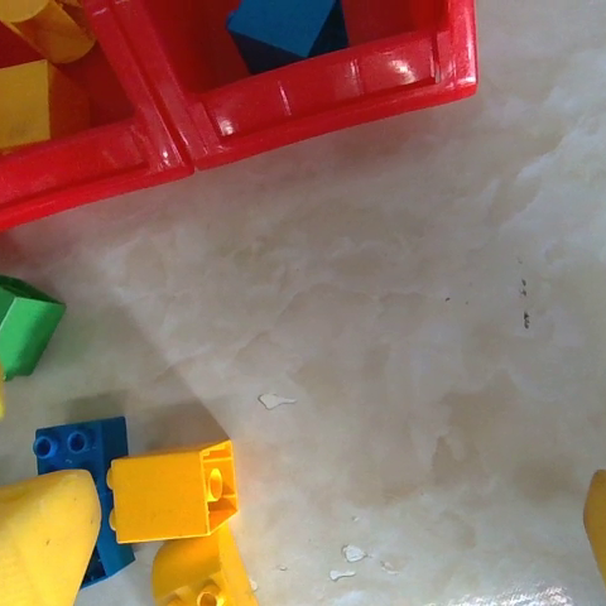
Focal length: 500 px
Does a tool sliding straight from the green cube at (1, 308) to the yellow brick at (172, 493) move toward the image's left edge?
no

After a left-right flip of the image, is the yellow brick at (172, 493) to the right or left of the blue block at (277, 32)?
right

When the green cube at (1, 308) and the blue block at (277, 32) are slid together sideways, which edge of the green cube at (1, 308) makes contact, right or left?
right

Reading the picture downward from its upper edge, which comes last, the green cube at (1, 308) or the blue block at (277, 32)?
the green cube

